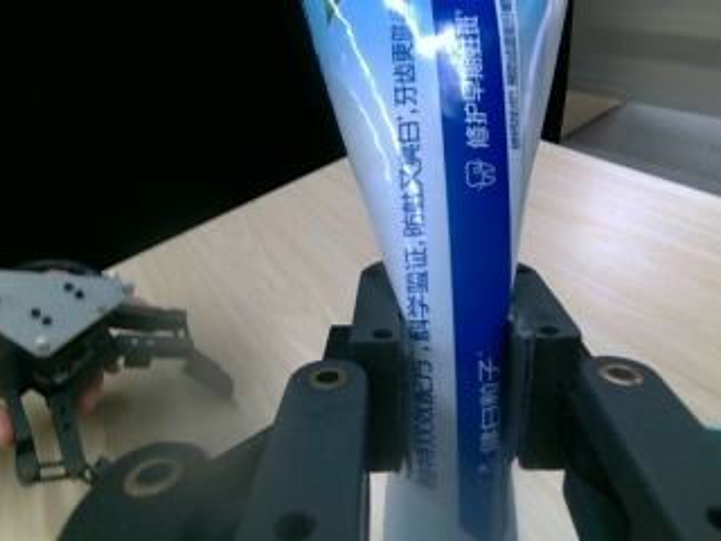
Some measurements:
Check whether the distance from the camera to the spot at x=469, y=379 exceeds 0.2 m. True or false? false
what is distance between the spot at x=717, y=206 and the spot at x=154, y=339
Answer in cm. roughly 46.8 cm
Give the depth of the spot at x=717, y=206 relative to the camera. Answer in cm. roughly 40.0 cm
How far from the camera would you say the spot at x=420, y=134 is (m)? roughly 0.076 m
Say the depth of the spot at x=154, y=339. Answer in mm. roughly 355 mm
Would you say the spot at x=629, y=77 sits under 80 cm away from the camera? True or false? false
